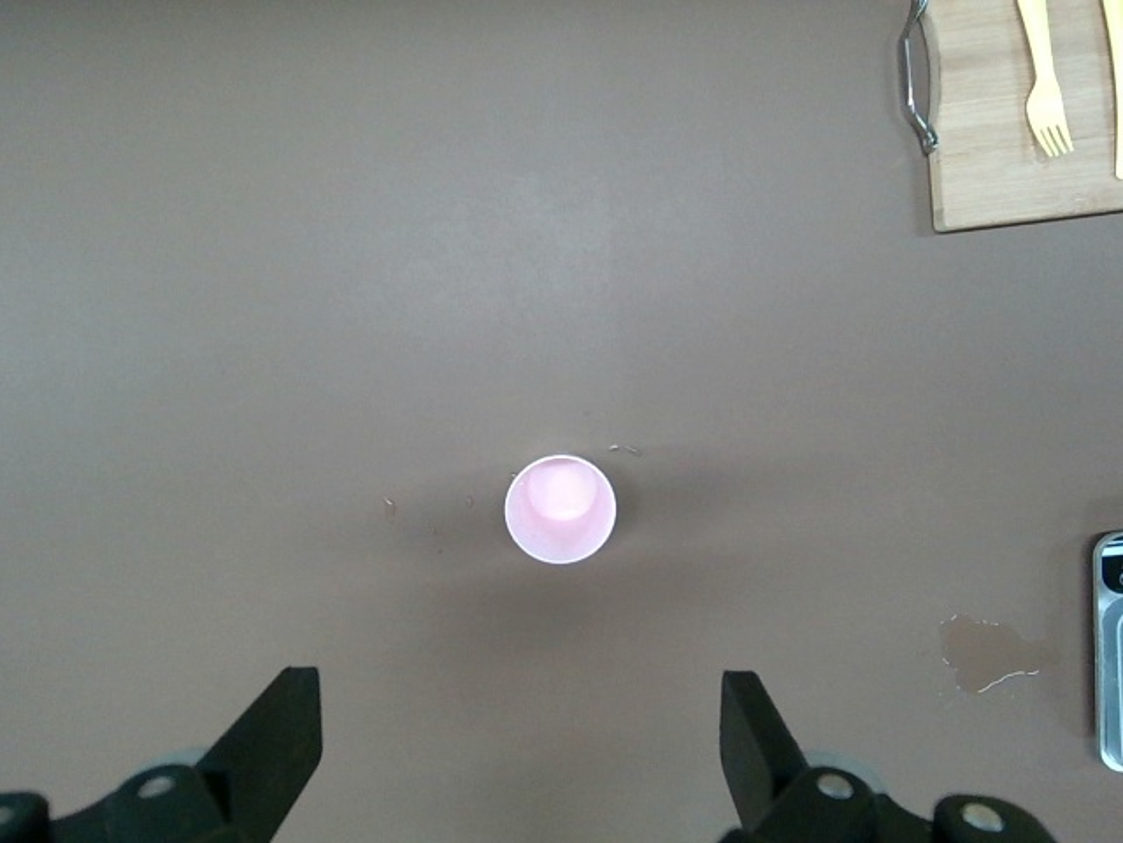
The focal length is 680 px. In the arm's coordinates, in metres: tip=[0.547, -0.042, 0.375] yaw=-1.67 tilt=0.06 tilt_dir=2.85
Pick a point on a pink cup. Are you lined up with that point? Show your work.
Pink cup: at (558, 508)
Where the gripper would land: (559, 438)
Error right in the image ≈ -0.002 m
Error up in the image ≈ -0.055 m
Image right, in the arm's axes = (cos(yaw), sin(yaw)) = (cos(-1.67), sin(-1.67)) = (-0.099, -0.995)
Image up, in the arm's axes = (-sin(yaw), cos(yaw)) = (0.995, -0.099)
Move = error right * image right + error up * image up = -0.002 * (-0.099, -0.995) + (-0.055) * (0.995, -0.099) = (-0.055, 0.007) m
Target = tip + move = (0.547, -0.042) + (-0.055, 0.007) = (0.492, -0.035) m
Distance to move = sqrt((-0.055)^2 + 0.007^2) = 0.055 m
Lined up (within 0.02 m)? 0.055 >= 0.02, so no
